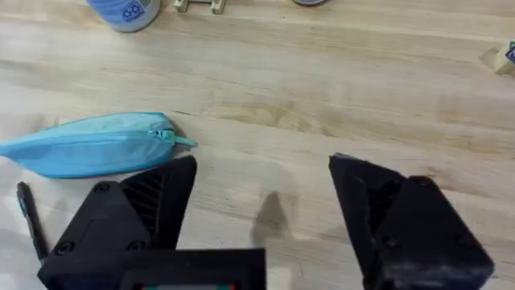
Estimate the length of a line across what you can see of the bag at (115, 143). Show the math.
Real span ≈ 23.0 cm
Edges: (11, 159), (176, 134)
Span in the image = √((176 - 11)² + (159 - 134)²) = 167 px
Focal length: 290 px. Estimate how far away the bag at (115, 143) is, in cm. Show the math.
Distance = focal length · real span / span in the image = 290 · 23.0 / 167 = 39.9 cm
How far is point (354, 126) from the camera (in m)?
0.412
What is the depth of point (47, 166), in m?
0.416
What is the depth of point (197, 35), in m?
0.501
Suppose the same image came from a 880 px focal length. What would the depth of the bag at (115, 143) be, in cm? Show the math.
Distance = focal length · real span / span in the image = 880 · 23.0 / 167 = 121.2 cm
